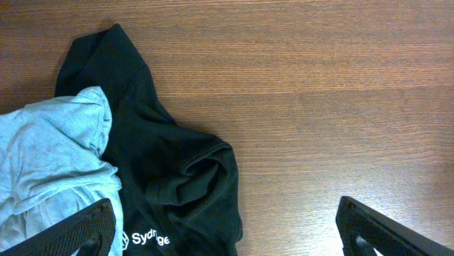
To line the gripper up with the light blue garment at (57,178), it needs to move 17.4 centimeters to the left.
The remaining forward travel before the fingers are even with the light blue garment is 11.7 centimeters.
